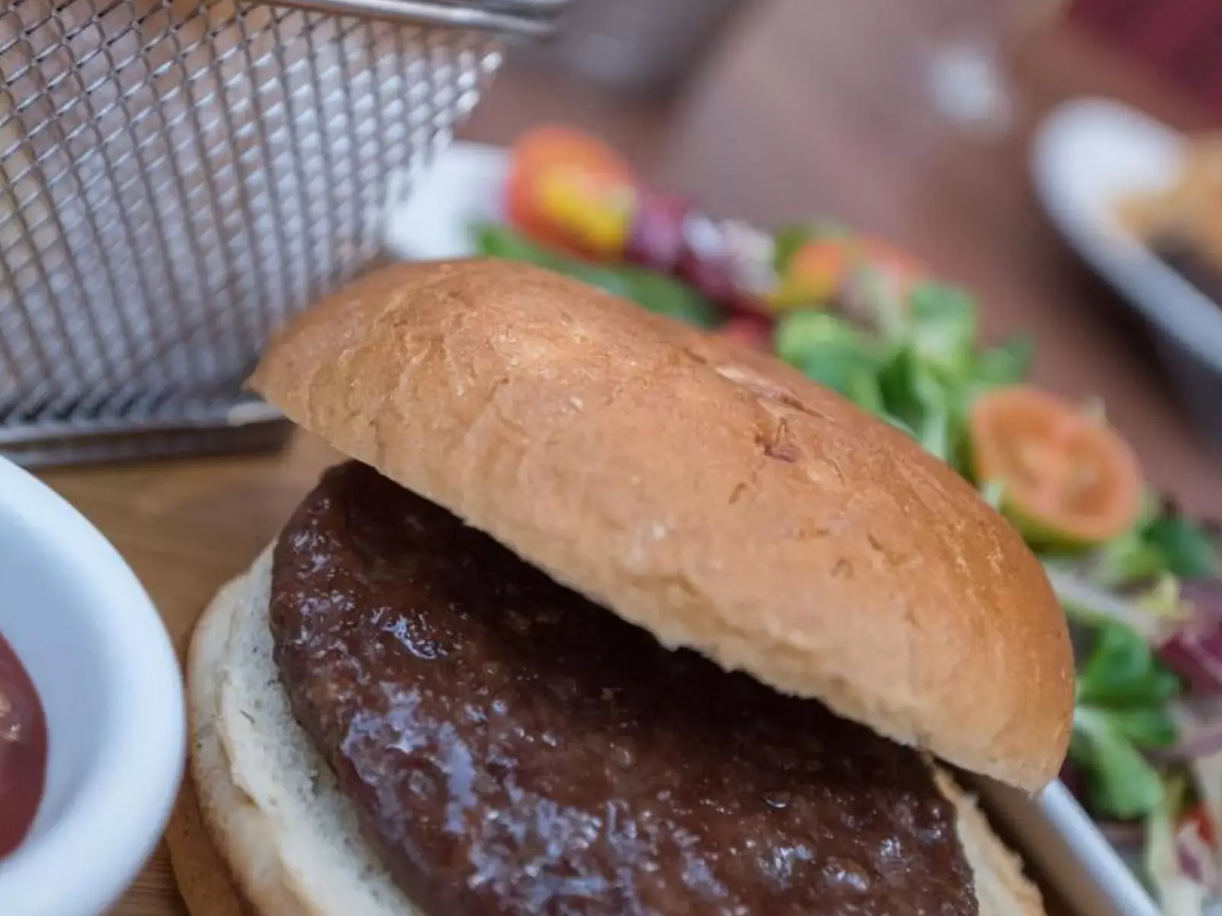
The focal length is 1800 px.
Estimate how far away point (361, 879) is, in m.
0.19
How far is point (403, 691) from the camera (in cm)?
19.5
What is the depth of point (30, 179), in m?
0.21
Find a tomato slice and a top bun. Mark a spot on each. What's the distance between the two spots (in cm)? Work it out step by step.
Tomato slice: pixel (1054, 467), depth ≈ 29.9 cm
Top bun: pixel (696, 501), depth ≈ 19.2 cm
Offset across the image ≈ 7.6 cm
Depth offset = 29.9 - 19.2 = 10.7 cm
Total distance = sqrt(offset across the image^2 + depth offset^2) = sqrt(7.6^2 + 10.7^2) = 13.1 cm
